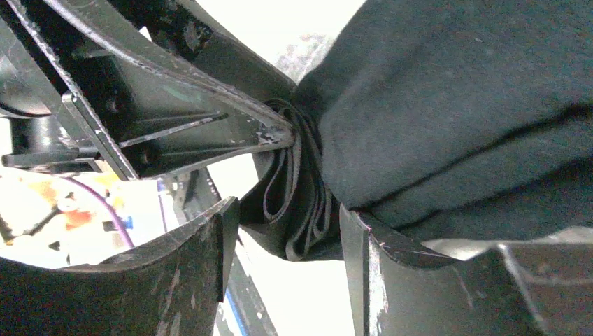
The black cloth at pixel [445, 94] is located 8.5 cm from the end effector's fingertips.
